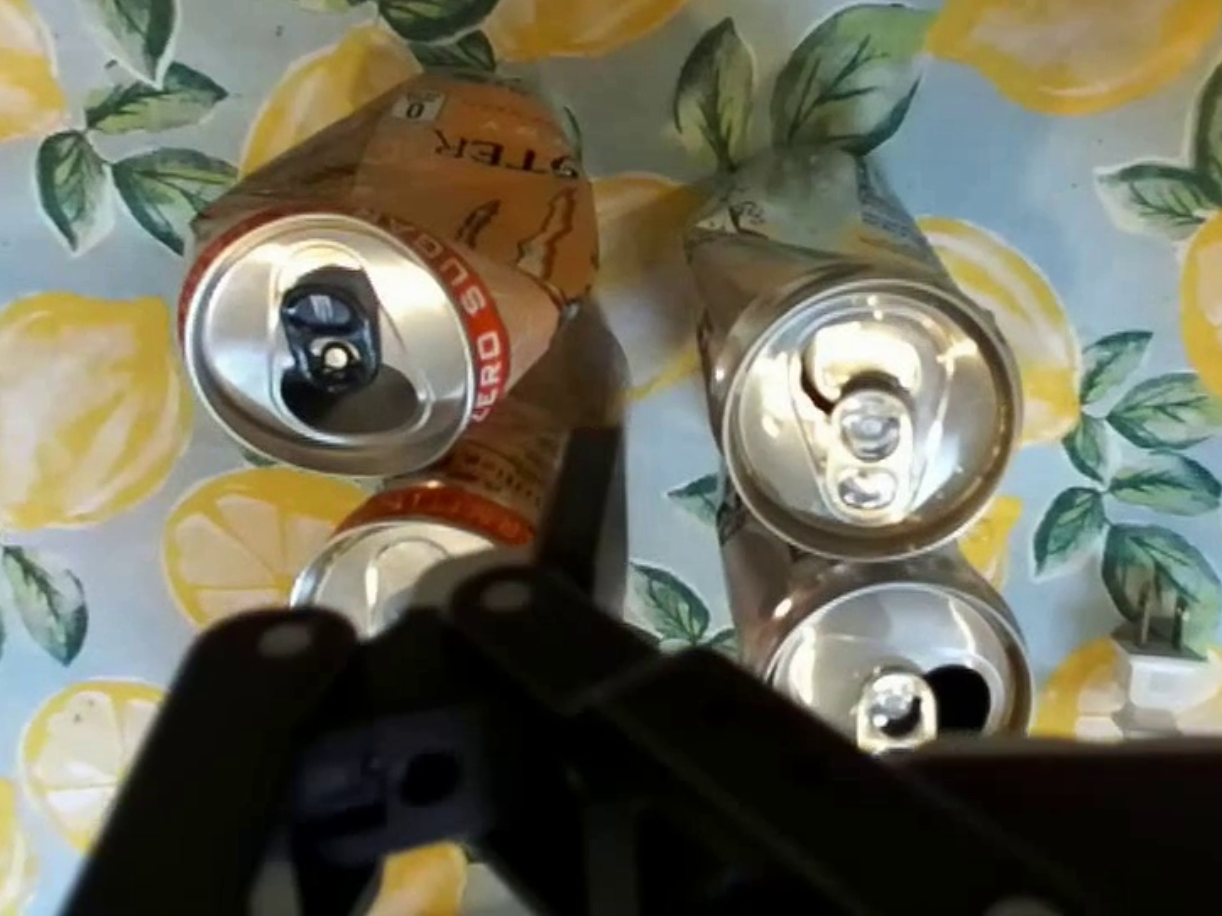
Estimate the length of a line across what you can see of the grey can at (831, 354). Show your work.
True size ≈ 5.2 cm
Opposite edges: (705, 375), (995, 329)
Size in pixels = √((995 − 705)² + (375 − 329)²) = 294 px
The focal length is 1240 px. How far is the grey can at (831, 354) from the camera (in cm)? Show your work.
Distance from the camera = focal length × true size ÷ size in pixels = 1240 × 5.2 ÷ 294 = 21.9 cm
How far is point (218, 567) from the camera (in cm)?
39.2
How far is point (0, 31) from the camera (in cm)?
34.2
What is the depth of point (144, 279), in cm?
36.4
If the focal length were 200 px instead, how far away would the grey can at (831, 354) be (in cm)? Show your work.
Distance from the camera = focal length × true size ÷ size in pixels = 200 × 5.2 ÷ 294 = 3.5 cm
